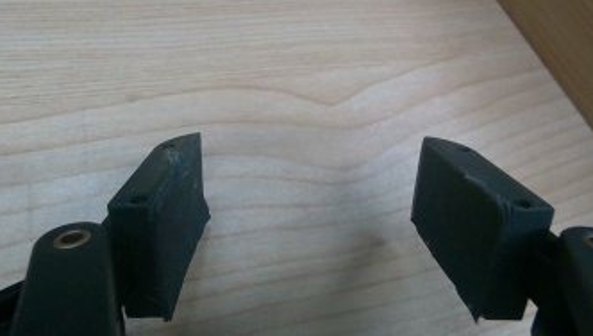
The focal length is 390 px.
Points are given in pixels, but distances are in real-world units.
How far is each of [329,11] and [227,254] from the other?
0.344 ft

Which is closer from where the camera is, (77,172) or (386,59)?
(77,172)

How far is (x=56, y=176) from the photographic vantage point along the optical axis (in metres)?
0.11

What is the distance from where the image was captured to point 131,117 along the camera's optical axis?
12.1 cm

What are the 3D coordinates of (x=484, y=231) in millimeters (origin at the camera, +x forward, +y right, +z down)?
(74, 35, 12)

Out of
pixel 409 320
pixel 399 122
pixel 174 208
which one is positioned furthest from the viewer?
pixel 399 122

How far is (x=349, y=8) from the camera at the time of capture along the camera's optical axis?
0.519 feet

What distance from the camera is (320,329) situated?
10.2 cm

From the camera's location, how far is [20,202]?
10.4 centimetres

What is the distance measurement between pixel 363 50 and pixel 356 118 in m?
0.03

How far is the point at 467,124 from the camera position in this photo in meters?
0.14

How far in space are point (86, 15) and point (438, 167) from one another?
5.20 inches

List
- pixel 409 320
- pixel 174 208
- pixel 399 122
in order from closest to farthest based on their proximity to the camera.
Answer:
pixel 174 208 < pixel 409 320 < pixel 399 122

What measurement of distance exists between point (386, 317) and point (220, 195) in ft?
0.18

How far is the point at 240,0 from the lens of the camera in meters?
0.15

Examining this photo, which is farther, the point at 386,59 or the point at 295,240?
the point at 386,59

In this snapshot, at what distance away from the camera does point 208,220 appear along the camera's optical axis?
11.0 centimetres

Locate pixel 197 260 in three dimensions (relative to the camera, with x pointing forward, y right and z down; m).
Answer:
(0.105, -0.027, 0.025)

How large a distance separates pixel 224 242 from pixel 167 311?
36 mm

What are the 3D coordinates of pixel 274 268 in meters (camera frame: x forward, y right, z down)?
(0.107, -0.006, 0.027)

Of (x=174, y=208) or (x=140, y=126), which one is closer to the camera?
(x=174, y=208)

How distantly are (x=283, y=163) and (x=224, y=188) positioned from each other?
0.79 inches

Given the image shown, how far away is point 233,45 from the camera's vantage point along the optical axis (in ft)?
0.46
